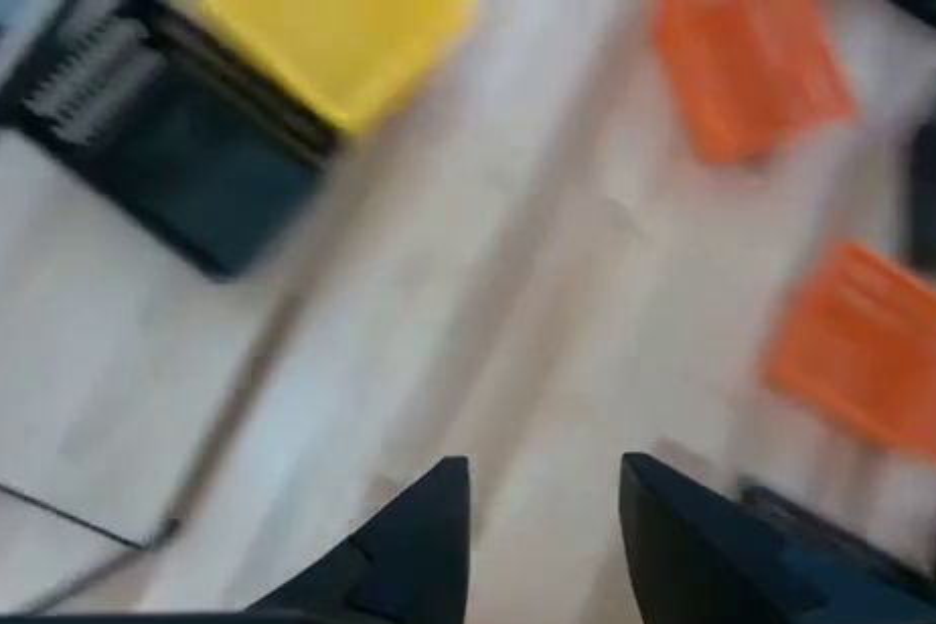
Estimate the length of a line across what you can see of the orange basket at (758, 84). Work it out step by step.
Real span ≈ 11.8 cm
Opposite edges: (675, 92), (825, 35)
Span in pixels = √((825 - 675)² + (92 - 35)²) = 160 px
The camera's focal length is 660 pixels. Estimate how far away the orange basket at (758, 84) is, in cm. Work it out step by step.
Distance from the camera = focal length × real span / span in pixels = 660 × 11.8 / 160 = 48.7 cm
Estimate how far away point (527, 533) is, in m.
0.455
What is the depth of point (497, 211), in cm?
48.9
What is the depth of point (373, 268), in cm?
46.8
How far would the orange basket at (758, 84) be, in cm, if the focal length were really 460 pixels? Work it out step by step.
Distance from the camera = focal length × real span / span in pixels = 460 × 11.8 / 160 = 33.9 cm
